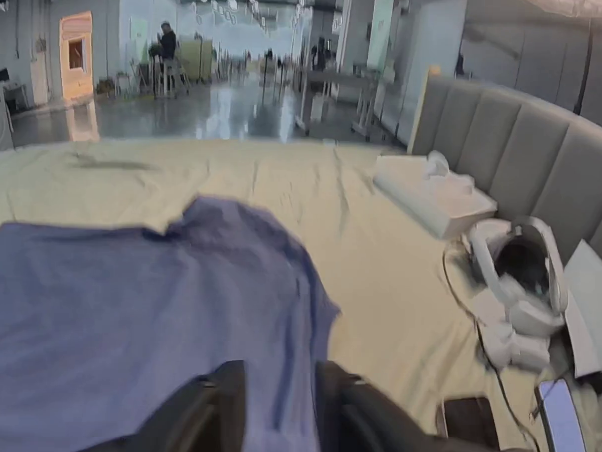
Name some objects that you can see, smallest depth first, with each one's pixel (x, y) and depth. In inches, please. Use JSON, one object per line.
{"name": "black smartphone", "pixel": [471, 419], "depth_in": 9.3}
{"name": "white tissue box", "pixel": [447, 212], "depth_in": 20.6}
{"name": "white VR controller", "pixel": [437, 170], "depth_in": 22.9}
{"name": "whiteboard", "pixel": [138, 43], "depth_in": 204.5}

